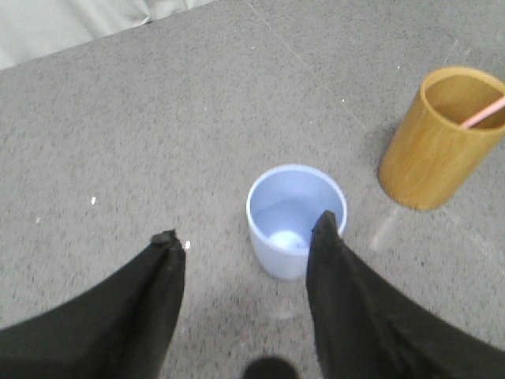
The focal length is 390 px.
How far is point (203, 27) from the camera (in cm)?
59.5
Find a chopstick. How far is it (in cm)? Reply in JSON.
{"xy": [484, 114], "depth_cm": 34.3}
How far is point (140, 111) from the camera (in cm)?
50.0
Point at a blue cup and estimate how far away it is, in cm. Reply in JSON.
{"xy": [296, 217], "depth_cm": 38.0}
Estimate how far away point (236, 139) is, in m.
0.475
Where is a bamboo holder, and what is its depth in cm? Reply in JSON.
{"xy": [439, 138], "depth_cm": 33.0}
